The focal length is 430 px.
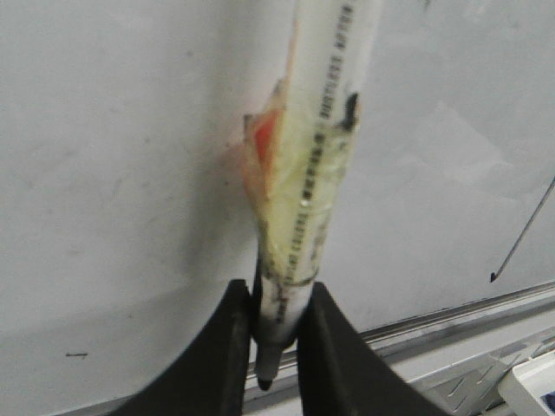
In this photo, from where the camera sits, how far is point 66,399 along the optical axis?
0.123 metres

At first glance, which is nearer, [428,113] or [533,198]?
[428,113]

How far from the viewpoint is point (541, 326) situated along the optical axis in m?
0.330

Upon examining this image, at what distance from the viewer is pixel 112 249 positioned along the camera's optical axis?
102mm

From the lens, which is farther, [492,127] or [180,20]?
[492,127]

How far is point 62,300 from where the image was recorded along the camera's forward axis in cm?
10.3

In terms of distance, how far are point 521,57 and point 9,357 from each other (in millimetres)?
167

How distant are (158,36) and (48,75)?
0.066 feet

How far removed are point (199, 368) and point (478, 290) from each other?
0.664 ft

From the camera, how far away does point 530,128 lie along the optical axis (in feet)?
0.535

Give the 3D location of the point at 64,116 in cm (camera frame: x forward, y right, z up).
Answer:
(8.0, -4.0, 1.4)

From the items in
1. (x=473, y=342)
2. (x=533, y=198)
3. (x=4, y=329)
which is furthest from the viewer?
(x=473, y=342)

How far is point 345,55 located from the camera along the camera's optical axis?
2.89 inches

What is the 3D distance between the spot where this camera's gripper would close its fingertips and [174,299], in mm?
29

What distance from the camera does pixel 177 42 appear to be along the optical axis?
0.082m

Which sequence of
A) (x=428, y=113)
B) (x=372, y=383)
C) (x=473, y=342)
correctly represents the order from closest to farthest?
1. (x=372, y=383)
2. (x=428, y=113)
3. (x=473, y=342)

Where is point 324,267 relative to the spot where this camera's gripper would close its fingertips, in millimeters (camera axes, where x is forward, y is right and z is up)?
(34, 17, 6)

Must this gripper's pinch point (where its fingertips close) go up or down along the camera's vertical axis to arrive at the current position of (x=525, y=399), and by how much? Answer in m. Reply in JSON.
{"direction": "down", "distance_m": 0.153}

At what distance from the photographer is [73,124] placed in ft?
0.267

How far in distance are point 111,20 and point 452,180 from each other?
0.127m

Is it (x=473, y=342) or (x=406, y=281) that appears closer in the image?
(x=406, y=281)

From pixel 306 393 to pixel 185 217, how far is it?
0.050 m

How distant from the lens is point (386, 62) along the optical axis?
0.110 meters

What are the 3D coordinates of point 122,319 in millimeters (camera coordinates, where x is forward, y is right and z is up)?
(116, -42, -35)

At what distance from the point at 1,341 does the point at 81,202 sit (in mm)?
42

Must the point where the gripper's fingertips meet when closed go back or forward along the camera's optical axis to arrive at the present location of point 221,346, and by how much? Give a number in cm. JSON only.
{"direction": "back", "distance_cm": 3.6}

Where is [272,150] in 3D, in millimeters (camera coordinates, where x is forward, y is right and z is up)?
(86, -1, 8)
